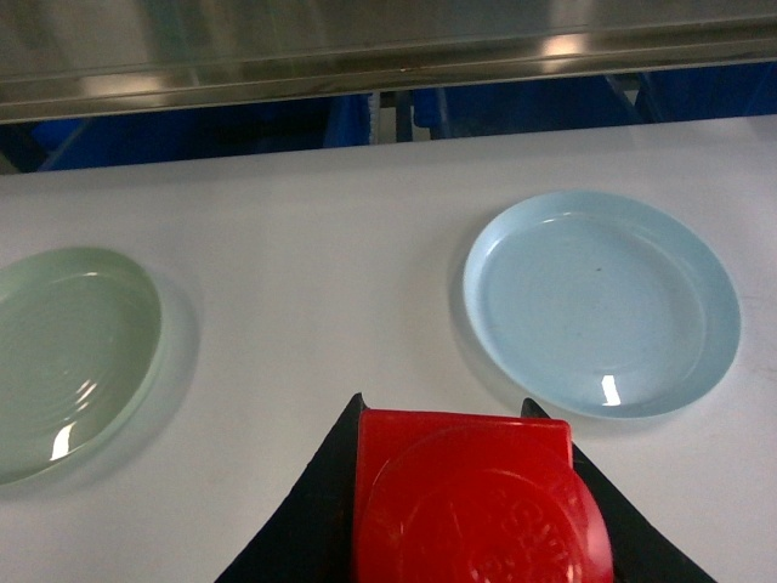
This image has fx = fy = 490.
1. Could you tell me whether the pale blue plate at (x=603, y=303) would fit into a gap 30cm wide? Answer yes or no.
yes
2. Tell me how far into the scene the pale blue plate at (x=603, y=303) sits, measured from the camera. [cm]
The depth is 34.9cm.
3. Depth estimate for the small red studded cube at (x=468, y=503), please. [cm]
It's roughly 6.1cm from the lens.
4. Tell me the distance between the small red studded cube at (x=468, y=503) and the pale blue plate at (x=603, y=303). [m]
Close to 0.320m.
